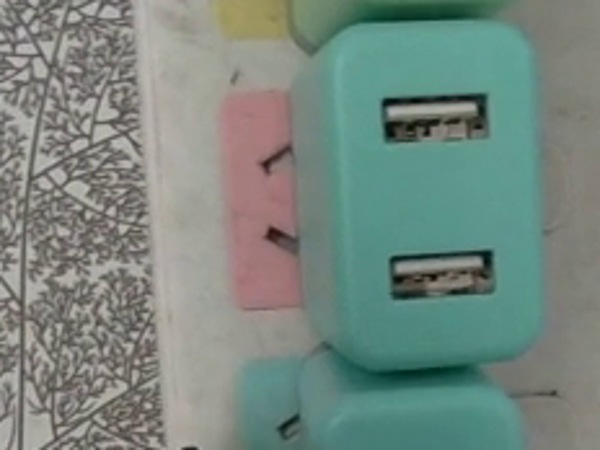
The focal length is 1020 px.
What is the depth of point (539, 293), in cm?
12.1
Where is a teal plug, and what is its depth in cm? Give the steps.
Location: (417, 117)
Opposite edges: (413, 25), (423, 369)
Span in the image = sqrt((423 - 413)**2 + (369 - 25)**2) = 344 px
Physical span ~ 3.9 cm
Distance = focal length * physical span / span in the image = 1020 * 3.9 / 344 = 11.6 cm
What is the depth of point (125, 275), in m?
0.187
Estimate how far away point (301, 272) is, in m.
0.153
